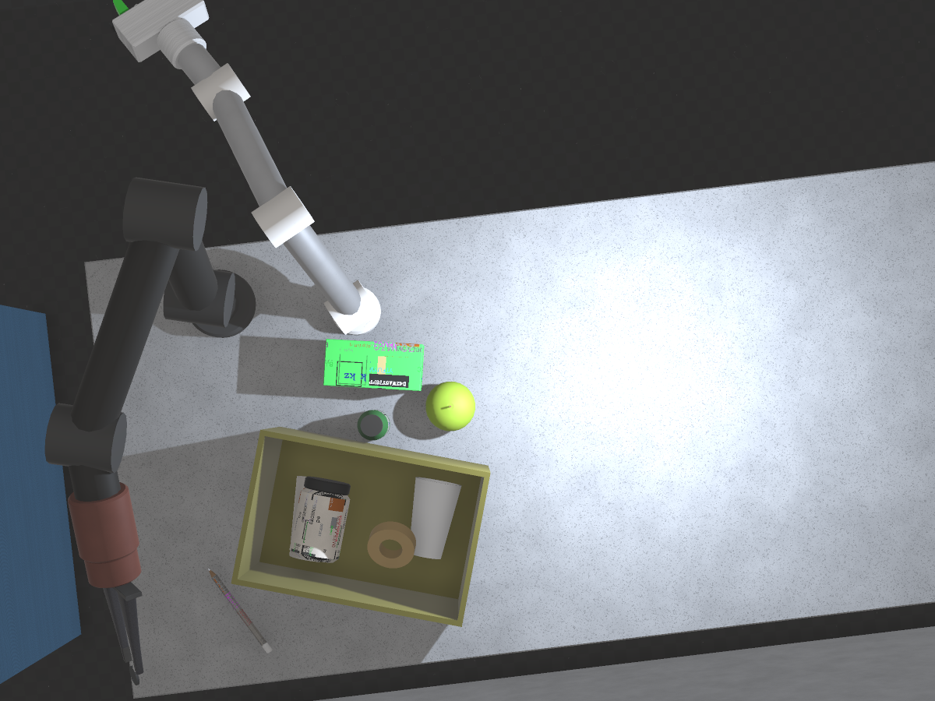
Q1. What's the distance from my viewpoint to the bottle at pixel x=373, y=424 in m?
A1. ~2.19 m

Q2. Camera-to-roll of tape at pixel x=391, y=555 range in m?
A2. ~2.21 m

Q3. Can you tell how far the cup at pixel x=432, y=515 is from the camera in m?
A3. ~2.21 m

